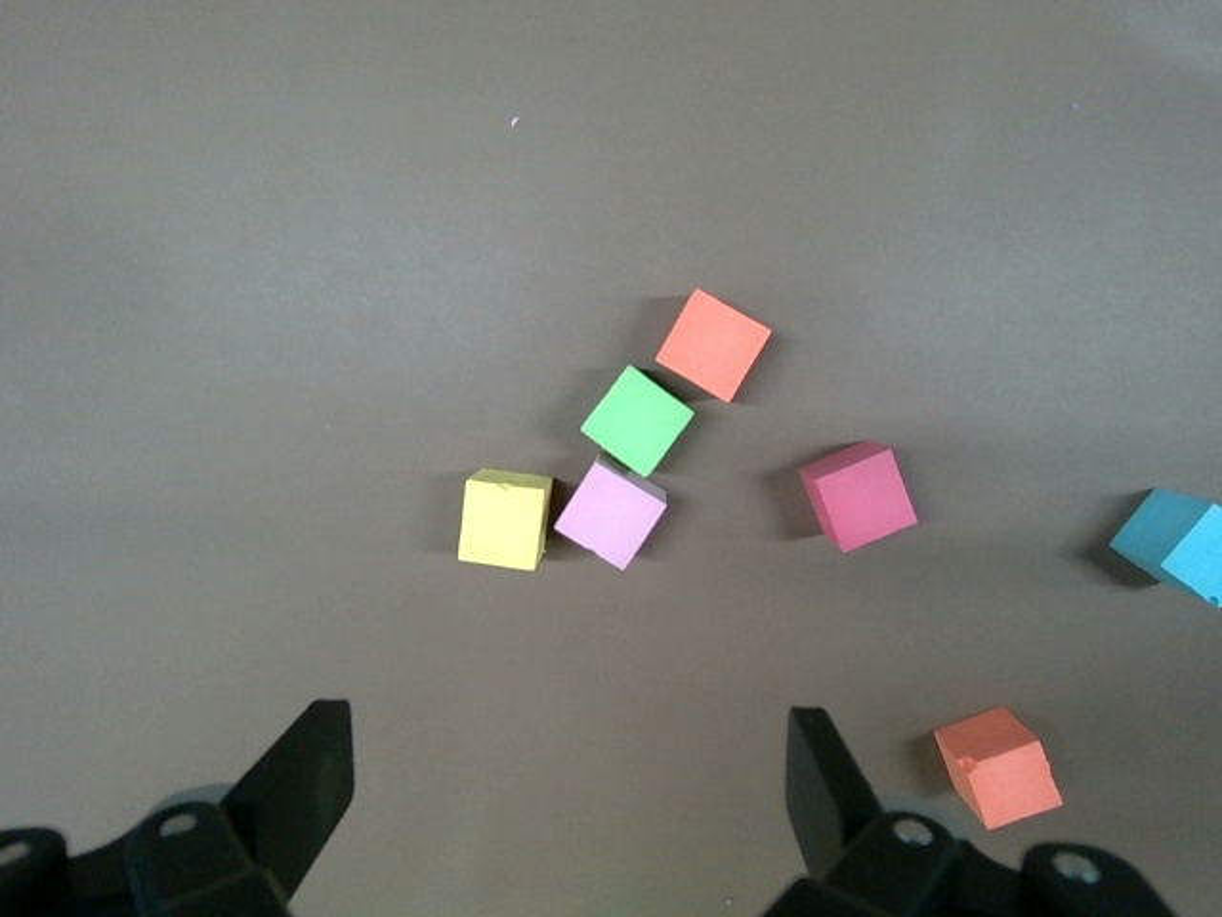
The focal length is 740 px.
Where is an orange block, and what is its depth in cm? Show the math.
Position in the image: (715, 342)
Opposite edges: (676, 324), (749, 366)
Size in the image = √((749 − 676)² + (366 − 324)²) = 84 px
Real size ≈ 6.0 cm
Depth = focal length × real size / size in the image = 740 × 6.0 / 84 = 52.9 cm
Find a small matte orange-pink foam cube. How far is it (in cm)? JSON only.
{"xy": [995, 759], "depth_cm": 57.6}
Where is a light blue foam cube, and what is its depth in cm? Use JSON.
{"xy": [1173, 533], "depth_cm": 54.6}
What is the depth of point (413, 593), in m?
0.624
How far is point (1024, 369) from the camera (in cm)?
58.6
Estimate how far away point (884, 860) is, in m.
0.099
